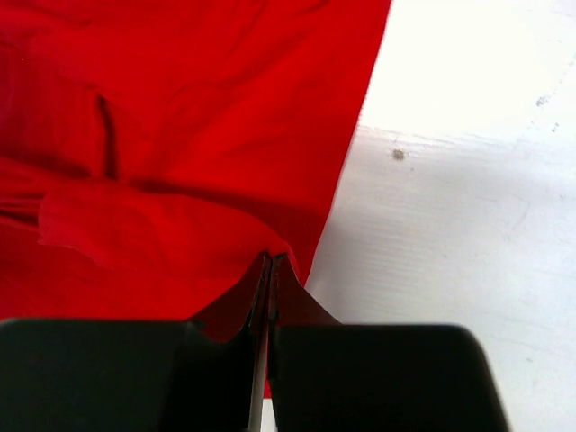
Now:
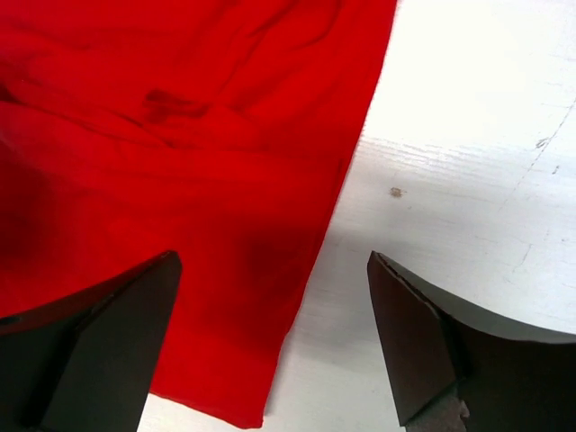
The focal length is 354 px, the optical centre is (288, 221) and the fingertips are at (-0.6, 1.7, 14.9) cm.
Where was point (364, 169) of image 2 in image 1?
[366, 135]
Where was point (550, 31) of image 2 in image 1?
out of view
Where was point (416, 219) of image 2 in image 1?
[418, 180]
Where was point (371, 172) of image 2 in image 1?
[373, 136]
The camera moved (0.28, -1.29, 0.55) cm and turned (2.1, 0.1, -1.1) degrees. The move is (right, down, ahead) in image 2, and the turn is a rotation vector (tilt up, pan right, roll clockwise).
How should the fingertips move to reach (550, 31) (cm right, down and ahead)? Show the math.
Match in image 1: out of view, so can't triangulate
Depth by eye ~ 16.3 cm
Right of the camera ~ 12.2 cm
Down from the camera ~ -8.9 cm
From the fingertips = (right, down, depth) - fingertips = (12.2, -8.9, 16.3) - (-0.6, 1.7, 14.9) = (12.8, -10.6, 1.4) cm
Is that point where the fingertips would close? no
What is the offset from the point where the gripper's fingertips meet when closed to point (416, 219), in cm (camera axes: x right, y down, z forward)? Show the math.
Match in image 1: (418, 180)
Lens distortion: small
With the camera's turn undone = (418, 180) rotated by (-2.1, -0.1, 1.1) degrees = (417, 196)
Disparity in y = 196 - 219 = -23 px
Pixels from centre = 196 - 221 = -25 px
Depth = (focal length * move down - pixels from centre * move ahead) / disparity = (354 * (-1.29) - (-25) * 0.55) / (-23) = (-456.66 - (-13.75)) / (-23) = -442.91 / (-23) = 19.3 cm
Right of the camera = (x - centre x) * depth / focal length = (416 - 288) * 19.3 / 354 = 7.0 cm
Down from the camera = (y - centre y) * depth / focal length = (219 - 221) * 19.3 / 354 = -0.1 cm
From the fingertips = (right, down, depth) - fingertips = (7.0, -0.1, 19.3) - (-0.6, 1.7, 14.9) = (7.6, -1.8, 4.4) cm
Is that point where the fingertips would close? no
